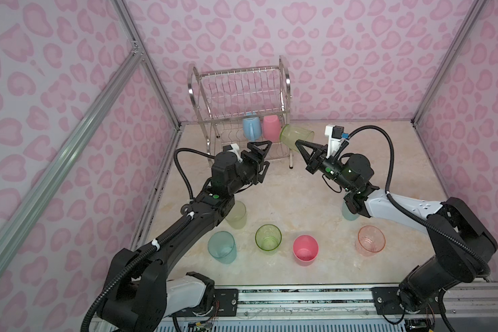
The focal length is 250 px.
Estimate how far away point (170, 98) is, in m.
1.157
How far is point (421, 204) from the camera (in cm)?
52.9
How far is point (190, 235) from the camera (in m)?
0.625
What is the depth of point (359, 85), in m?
1.116
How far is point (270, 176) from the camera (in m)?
1.030
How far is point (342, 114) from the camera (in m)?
1.243
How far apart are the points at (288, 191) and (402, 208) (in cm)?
50.6
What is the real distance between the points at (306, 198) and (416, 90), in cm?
70.3
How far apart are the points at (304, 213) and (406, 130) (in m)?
0.667
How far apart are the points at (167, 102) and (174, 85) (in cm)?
10.0
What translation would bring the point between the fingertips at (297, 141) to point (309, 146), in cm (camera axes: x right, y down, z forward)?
3.5, 1.3, -2.9
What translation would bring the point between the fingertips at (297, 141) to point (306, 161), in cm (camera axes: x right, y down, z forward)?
2.5, 5.9, -1.9
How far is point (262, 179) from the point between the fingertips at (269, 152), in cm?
9.1
